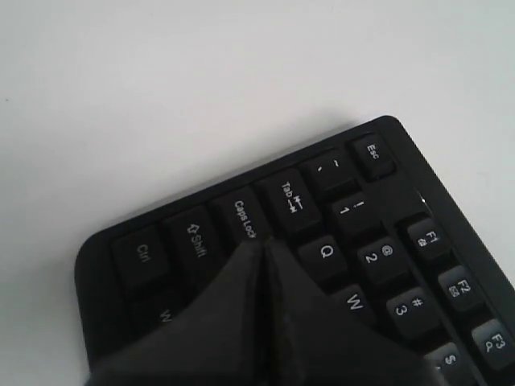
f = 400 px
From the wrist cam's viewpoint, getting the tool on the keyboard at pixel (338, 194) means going up.
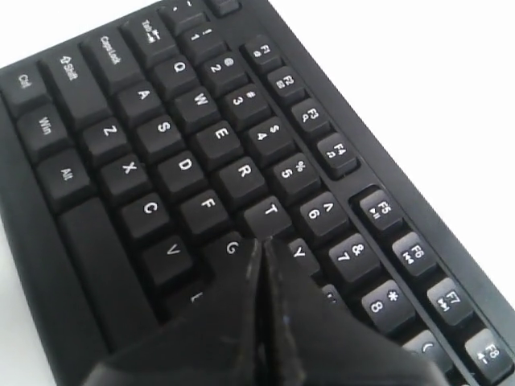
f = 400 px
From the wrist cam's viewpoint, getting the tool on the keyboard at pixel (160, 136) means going up.
